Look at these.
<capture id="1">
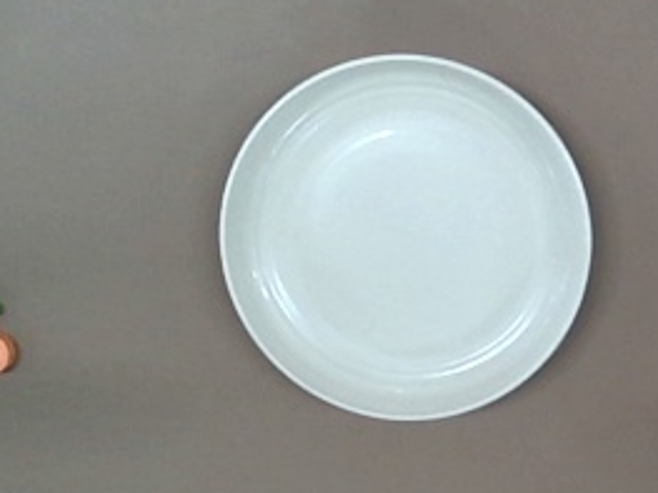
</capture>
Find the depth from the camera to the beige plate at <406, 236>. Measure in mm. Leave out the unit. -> 541
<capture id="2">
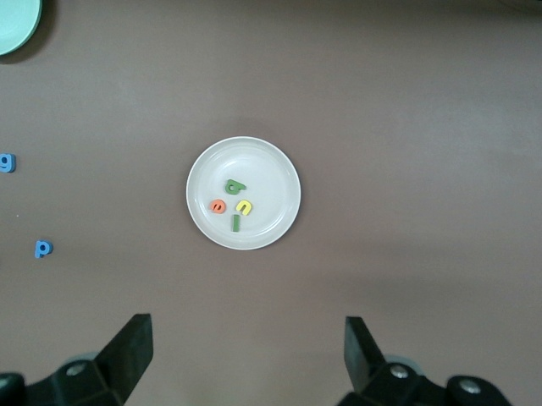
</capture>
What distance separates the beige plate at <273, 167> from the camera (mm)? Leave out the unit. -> 584
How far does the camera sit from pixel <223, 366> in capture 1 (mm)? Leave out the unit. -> 581
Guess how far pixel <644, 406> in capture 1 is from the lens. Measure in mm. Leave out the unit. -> 532
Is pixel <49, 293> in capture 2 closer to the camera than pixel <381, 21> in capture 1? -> No.
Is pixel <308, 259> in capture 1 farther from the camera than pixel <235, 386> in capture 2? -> No.
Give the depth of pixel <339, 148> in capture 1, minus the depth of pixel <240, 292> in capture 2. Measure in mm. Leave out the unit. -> -82
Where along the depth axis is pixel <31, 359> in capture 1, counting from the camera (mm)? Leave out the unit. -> 605
